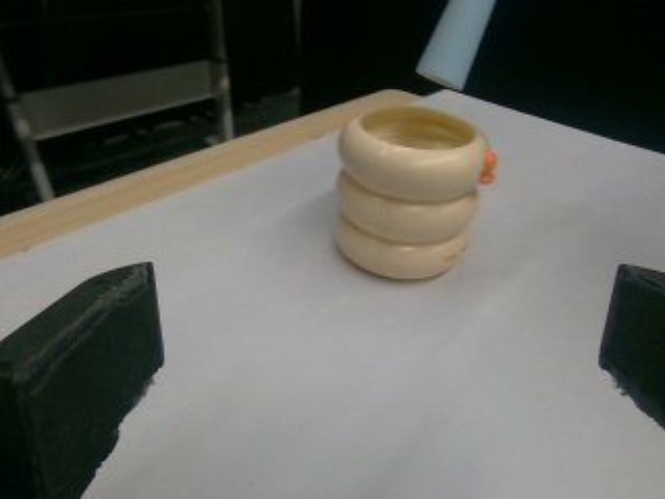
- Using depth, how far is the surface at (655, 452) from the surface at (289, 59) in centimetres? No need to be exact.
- 234 cm
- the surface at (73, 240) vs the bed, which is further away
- No bed in this image
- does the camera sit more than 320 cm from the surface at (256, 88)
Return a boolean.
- False
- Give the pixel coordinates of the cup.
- (410, 192)
